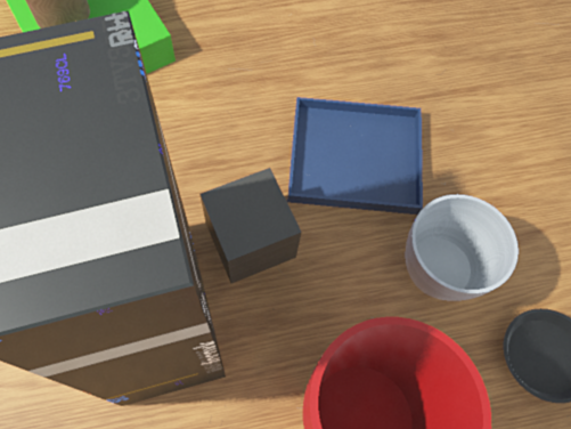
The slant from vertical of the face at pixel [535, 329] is 90°.
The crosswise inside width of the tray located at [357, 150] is 2.7 inches.
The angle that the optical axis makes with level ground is 67°.
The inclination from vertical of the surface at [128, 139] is 90°.
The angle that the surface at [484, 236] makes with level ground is 79°.
